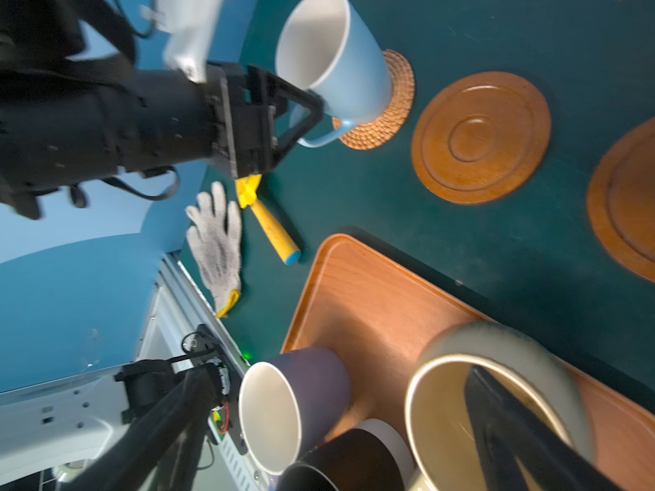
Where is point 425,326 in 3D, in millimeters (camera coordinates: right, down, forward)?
(93, 71, 263)

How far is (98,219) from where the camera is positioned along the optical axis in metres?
0.503

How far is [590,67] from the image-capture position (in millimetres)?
195

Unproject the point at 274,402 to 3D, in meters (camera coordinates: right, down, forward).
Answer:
(-0.056, 0.154, 0.304)

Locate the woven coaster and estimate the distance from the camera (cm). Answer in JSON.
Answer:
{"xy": [393, 106], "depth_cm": 29.1}

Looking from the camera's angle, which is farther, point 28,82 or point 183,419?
point 28,82

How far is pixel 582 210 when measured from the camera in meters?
0.198

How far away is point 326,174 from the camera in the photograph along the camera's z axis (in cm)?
35.0

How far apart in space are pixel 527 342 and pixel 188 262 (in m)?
0.563

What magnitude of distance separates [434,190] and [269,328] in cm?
28.1

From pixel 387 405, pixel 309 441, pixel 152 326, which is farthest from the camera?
pixel 152 326

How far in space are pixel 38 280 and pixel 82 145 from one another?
0.530 m

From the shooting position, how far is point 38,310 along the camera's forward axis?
520mm

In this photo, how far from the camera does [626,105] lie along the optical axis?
0.603 feet

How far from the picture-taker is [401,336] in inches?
10.94

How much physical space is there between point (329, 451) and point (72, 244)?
1.801 ft

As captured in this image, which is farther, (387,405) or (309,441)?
(387,405)

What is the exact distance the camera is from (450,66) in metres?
0.259
